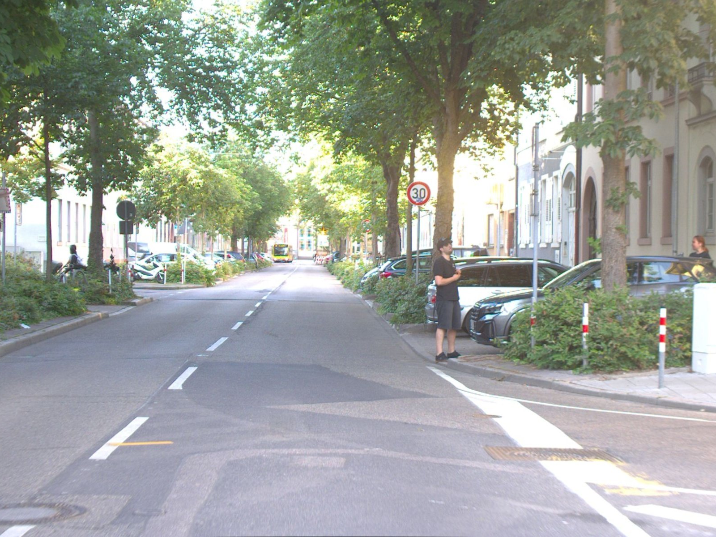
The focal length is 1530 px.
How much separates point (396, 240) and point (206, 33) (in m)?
18.8

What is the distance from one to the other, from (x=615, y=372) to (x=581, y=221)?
32518 mm

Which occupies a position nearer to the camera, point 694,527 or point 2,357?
point 694,527

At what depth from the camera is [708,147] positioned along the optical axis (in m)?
33.6

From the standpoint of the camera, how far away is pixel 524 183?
64.5m

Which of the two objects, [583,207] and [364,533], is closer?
[364,533]

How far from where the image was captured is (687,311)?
20809 millimetres

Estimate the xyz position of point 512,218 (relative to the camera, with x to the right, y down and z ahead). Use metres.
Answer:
(6.64, -2.14, 66.18)

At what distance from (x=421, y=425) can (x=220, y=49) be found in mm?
34023

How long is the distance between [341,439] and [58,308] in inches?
805

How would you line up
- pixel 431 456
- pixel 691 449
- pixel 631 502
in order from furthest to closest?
1. pixel 691 449
2. pixel 431 456
3. pixel 631 502

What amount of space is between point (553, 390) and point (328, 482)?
8784mm

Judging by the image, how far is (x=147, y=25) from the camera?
130 feet

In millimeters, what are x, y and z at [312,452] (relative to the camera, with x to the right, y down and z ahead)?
(-361, 1428, 12009)

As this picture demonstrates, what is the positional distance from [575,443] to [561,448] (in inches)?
16.4

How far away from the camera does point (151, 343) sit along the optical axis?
1053 inches

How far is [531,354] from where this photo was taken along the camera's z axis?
21292 mm

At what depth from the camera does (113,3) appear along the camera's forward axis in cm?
3416

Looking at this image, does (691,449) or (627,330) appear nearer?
(691,449)

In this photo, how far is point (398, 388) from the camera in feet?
60.3

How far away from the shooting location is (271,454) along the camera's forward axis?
11.9 m

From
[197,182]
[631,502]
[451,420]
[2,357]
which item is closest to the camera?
[631,502]

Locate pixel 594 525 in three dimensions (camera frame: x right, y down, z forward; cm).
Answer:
(137, 148, 893)
